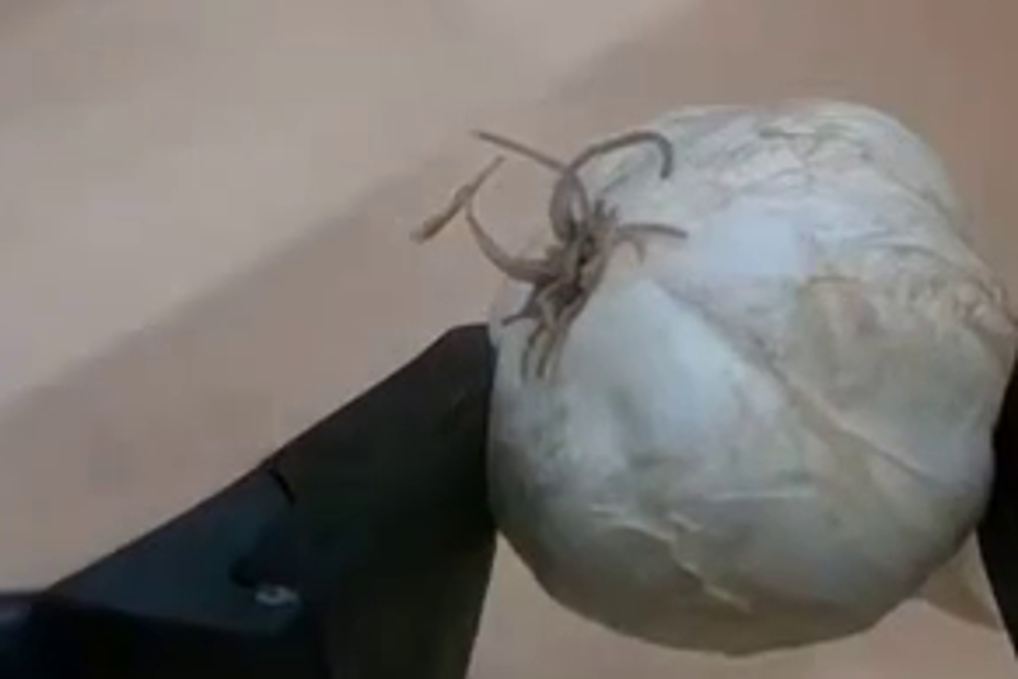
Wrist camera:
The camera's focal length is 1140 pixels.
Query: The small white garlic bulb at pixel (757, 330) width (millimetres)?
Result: 40 mm
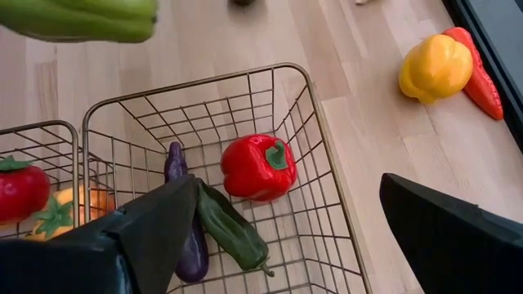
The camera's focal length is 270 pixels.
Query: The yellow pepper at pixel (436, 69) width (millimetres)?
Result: 77 mm
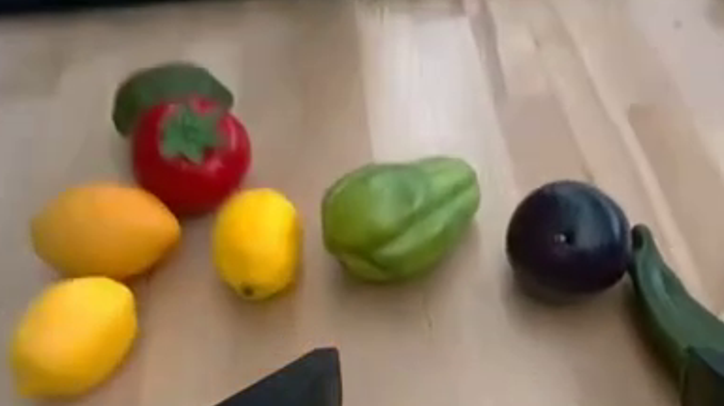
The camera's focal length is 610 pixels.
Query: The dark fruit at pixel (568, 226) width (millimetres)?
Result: 66 mm
